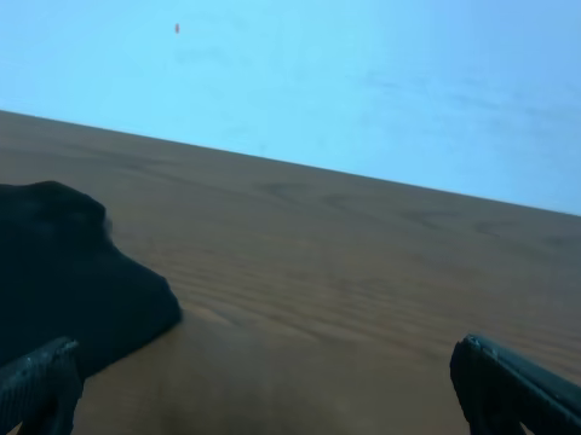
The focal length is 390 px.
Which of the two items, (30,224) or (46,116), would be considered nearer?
(30,224)

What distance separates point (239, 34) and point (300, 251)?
0.315 metres

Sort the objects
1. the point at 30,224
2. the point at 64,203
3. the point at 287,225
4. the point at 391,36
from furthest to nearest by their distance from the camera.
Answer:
the point at 391,36 > the point at 287,225 > the point at 64,203 > the point at 30,224

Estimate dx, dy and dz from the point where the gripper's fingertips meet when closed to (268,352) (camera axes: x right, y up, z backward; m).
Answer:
(-0.012, -0.070, -0.206)

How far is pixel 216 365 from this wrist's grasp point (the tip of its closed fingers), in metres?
0.207

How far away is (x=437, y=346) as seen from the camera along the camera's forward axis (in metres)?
0.341

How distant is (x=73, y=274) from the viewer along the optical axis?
27.2cm

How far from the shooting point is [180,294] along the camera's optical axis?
1.104 feet

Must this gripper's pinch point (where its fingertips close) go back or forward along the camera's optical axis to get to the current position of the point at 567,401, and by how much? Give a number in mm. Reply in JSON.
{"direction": "back", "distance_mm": 30}

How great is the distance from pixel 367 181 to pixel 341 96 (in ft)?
0.441

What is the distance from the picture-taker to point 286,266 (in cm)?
39.7

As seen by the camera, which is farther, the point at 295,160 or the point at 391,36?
the point at 295,160

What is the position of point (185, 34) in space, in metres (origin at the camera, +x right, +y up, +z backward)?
(-0.144, 0.252, -0.532)

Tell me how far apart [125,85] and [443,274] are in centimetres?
50.7

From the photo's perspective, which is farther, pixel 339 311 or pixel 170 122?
pixel 170 122

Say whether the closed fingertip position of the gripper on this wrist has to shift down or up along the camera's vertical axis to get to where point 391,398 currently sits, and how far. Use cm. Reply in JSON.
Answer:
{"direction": "down", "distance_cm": 9.8}

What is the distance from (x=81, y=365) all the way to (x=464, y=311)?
334 mm

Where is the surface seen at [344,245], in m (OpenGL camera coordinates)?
(0.060, -0.032, -0.447)

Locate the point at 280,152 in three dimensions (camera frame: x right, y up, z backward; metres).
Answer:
(-0.017, 0.100, -0.611)

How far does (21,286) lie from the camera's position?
0.255 metres

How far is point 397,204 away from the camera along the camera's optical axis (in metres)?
0.558

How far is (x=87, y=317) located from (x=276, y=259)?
194mm

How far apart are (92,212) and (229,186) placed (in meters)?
0.194

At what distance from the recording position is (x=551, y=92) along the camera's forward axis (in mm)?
544

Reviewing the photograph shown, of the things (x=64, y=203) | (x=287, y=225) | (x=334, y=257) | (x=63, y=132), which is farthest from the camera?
(x=63, y=132)

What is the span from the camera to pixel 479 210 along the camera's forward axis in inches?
23.16

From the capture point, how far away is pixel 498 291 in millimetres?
425
